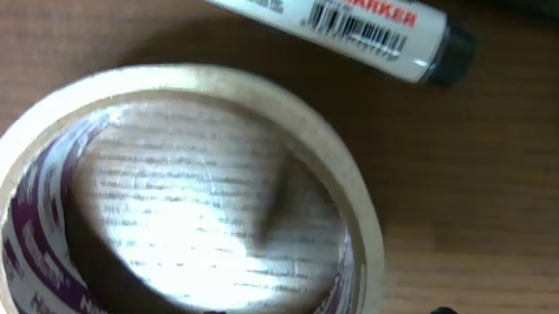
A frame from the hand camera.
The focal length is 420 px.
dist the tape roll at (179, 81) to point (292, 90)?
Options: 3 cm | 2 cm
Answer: 3 cm
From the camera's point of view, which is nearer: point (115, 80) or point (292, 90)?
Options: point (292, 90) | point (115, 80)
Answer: point (115, 80)
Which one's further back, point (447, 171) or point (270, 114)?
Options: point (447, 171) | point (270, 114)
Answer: point (447, 171)
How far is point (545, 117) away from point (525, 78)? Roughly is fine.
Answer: 1 cm
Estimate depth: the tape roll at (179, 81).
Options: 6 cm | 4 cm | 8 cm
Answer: 8 cm
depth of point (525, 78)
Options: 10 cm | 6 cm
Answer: 10 cm
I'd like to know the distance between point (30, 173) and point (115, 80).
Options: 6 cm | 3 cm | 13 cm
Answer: 3 cm
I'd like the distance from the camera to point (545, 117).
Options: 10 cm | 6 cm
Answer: 10 cm
